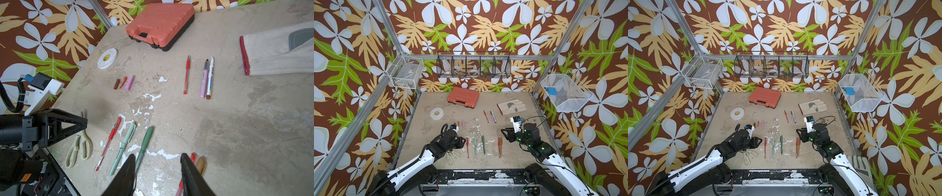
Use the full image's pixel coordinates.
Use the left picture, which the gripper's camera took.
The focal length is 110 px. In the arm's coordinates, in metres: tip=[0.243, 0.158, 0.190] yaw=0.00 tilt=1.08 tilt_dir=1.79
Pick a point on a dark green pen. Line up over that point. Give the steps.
Dark green pen: pixel (144, 142)
Spot straight below the gripper: (188, 167)
Offset right in the picture ≈ -0.100 m
Offset up in the picture ≈ 0.052 m
Picture right, in the arm's axes = (cos(yaw), sin(yaw)) = (cos(0.00), sin(0.00)) = (1.000, 0.000)
Picture up, in the arm's axes = (-sin(yaw), cos(yaw)) = (0.000, 1.000)
Move = offset right × picture right + offset up × picture up = -0.100 × (1.000, 0.000) + 0.052 × (0.000, 1.000) = (-0.100, 0.052) m
Target = tip + move = (0.243, 0.158) + (-0.100, 0.052) = (0.143, 0.210) m
Length of the move = √((-0.100)² + 0.052²) = 0.113 m
Lined up before moving (within 0.02 m)? 0.113 ≥ 0.02, so no
